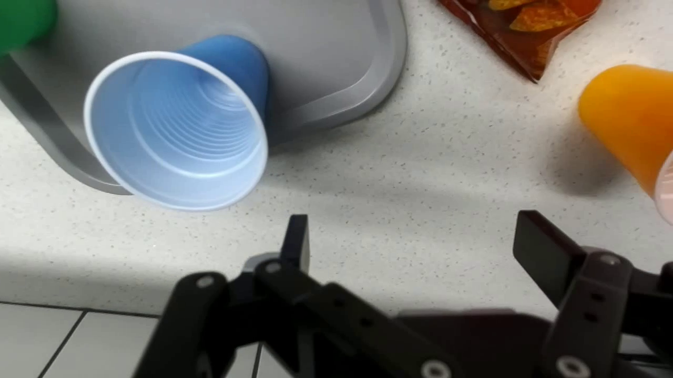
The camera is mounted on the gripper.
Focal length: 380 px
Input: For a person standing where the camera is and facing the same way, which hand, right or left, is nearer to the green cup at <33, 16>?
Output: left
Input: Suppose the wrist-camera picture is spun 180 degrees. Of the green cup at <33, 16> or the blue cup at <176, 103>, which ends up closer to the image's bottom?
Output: the green cup
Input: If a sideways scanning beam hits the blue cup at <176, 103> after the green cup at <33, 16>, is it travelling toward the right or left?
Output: right
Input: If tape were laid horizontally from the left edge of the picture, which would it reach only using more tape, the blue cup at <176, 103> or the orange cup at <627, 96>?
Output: the orange cup
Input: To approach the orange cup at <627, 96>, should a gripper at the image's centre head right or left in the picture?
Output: right
